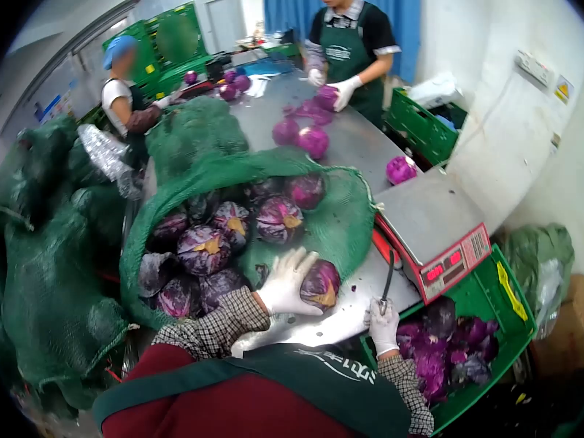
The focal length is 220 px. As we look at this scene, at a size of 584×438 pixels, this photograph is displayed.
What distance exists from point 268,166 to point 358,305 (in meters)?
0.444

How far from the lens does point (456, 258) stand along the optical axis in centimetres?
45.7

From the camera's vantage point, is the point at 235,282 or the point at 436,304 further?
the point at 436,304

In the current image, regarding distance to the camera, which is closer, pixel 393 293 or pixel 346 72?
pixel 393 293

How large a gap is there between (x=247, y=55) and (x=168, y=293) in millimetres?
1777

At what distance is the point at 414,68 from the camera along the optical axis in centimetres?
130.6

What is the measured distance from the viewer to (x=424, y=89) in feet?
3.718

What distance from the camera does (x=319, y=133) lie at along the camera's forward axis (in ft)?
2.410

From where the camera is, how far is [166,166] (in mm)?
670

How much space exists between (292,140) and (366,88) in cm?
64.2

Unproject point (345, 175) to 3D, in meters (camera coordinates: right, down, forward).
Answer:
(0.131, -0.107, 0.532)

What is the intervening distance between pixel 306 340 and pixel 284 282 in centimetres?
18.5

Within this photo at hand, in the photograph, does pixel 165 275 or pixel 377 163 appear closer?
pixel 165 275

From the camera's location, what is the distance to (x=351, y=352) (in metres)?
0.443

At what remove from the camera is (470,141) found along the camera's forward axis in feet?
2.761

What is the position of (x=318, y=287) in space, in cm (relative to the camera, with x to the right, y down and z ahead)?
(5.1, 13.3, 42.0)

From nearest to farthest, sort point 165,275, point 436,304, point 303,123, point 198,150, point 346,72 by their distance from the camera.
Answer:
point 165,275 < point 436,304 < point 198,150 < point 303,123 < point 346,72

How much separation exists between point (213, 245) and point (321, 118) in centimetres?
79.3

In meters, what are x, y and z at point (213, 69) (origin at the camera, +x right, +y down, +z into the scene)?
(-0.680, -1.250, 1.483)

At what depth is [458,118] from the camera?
1036 millimetres

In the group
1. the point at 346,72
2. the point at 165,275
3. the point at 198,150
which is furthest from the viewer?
the point at 346,72

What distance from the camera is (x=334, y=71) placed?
1.018 meters

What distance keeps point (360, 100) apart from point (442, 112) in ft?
2.954
